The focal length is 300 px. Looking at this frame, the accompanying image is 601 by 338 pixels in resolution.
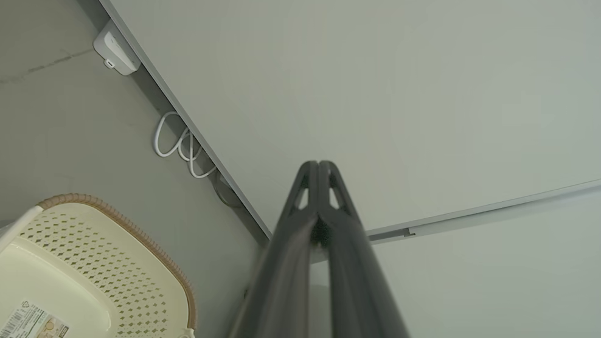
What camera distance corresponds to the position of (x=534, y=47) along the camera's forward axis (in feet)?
1.757

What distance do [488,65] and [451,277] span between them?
75.0 cm

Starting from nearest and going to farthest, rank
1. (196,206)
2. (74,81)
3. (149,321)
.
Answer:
(149,321), (74,81), (196,206)

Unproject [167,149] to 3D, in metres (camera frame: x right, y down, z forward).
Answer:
(-0.326, -0.048, 0.755)

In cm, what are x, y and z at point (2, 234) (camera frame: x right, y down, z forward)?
(-28.0, 6.2, 29.1)

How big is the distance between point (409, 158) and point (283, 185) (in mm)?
348

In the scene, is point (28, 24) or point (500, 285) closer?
point (28, 24)

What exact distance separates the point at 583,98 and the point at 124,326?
3.304 feet

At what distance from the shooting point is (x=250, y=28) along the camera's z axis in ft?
1.930

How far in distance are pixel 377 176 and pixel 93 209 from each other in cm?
60.6

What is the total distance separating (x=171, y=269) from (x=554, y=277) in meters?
1.181

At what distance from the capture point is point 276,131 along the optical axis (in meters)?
0.732

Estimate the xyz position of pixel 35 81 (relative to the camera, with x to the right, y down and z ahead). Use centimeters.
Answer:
(-44.6, -14.8, 50.8)

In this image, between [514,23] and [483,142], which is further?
[483,142]

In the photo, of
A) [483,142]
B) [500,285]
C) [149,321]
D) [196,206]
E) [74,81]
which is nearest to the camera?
[149,321]

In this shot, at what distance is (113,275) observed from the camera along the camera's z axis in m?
0.490

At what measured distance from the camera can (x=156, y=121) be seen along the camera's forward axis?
2.431 feet

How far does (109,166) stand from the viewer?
23.64 inches

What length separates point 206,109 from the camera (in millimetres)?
716

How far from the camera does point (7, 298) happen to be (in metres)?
0.404

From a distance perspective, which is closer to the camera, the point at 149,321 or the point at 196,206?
the point at 149,321

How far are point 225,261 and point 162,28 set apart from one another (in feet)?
1.983

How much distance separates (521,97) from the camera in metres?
0.601
